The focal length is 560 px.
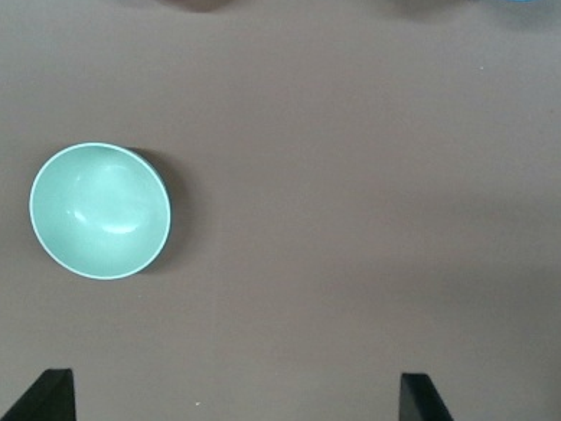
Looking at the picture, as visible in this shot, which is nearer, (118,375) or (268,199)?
(268,199)

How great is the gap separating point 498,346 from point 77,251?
0.456 m

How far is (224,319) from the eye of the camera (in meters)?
0.613

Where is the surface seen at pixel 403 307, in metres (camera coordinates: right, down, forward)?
(0.131, 0.103, 0.602)

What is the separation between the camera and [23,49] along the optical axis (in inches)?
21.19

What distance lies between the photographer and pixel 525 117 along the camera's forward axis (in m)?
0.543

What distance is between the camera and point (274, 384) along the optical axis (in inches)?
24.91

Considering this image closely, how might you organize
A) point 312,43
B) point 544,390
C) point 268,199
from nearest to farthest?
point 312,43
point 268,199
point 544,390

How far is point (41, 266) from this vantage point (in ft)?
1.976

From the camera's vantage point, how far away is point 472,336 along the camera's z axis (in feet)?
2.000

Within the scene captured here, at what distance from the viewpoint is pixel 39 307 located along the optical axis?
0.616m

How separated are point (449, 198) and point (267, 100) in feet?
0.686

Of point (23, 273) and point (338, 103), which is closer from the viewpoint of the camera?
point (338, 103)

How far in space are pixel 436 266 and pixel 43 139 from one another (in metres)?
0.425

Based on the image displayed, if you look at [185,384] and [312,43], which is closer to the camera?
[312,43]

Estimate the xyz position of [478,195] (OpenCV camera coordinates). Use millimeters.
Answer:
(201, -16, 566)

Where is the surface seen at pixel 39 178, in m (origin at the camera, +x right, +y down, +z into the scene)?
(-0.228, -0.031, 0.526)

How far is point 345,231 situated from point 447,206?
107 mm

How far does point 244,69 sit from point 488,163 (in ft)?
0.853

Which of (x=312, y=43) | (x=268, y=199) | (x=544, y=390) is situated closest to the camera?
(x=312, y=43)

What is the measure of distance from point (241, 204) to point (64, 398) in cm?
43.4

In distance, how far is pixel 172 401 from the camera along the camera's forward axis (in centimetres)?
64.3

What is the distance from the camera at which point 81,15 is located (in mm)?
527
